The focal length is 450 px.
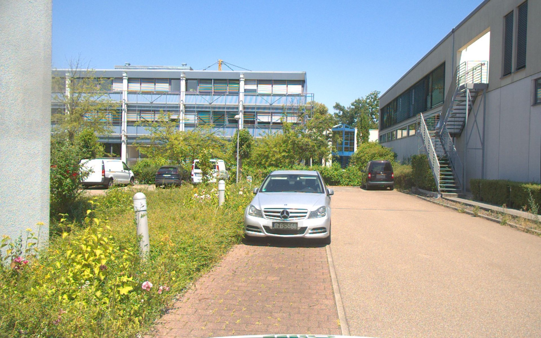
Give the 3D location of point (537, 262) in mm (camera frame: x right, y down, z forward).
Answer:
(4527, 1574, 7839)

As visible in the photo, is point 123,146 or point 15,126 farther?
point 123,146

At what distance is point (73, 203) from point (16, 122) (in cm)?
820

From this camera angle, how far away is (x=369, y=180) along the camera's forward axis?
2926 centimetres

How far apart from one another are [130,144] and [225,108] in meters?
10.6

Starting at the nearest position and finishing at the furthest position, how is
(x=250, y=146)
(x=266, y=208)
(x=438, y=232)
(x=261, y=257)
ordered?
(x=261, y=257) < (x=266, y=208) < (x=438, y=232) < (x=250, y=146)

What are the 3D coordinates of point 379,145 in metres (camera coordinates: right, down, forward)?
(11.00, -2.08, 47.57)

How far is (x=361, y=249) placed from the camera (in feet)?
28.4

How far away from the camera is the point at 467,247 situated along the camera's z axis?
361 inches

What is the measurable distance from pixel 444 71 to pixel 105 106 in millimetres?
27911

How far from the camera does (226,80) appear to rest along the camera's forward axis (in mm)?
45895

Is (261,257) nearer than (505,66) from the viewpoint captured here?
Yes

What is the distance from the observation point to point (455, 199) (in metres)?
19.7

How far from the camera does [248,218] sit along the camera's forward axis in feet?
30.3

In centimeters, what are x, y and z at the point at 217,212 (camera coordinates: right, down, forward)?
(-123, 95, 969)

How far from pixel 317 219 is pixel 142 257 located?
4.46 m

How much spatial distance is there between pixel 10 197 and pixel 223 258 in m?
4.66

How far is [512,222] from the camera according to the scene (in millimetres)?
12696

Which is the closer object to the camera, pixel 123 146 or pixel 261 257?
pixel 261 257

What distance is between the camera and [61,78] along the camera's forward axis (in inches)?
1865

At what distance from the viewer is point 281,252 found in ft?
27.0

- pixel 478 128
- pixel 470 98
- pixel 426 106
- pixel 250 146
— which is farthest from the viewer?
pixel 426 106

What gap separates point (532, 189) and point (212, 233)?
11.9 meters
